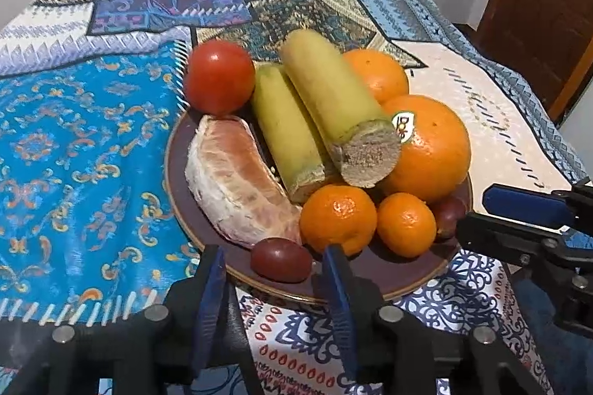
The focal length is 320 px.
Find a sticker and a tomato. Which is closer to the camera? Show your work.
Sticker: pixel (403, 121), depth ≈ 15.8 cm
Tomato: pixel (218, 84), depth ≈ 18.8 cm
Depths: 15.8 < 18.8
Closer to the camera: sticker
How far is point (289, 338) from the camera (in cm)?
13.9
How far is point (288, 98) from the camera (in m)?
0.194
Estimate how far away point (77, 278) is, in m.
0.142
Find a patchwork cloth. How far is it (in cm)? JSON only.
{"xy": [24, 215], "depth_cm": 15.1}
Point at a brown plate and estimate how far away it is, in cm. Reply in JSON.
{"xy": [397, 276], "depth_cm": 14.4}
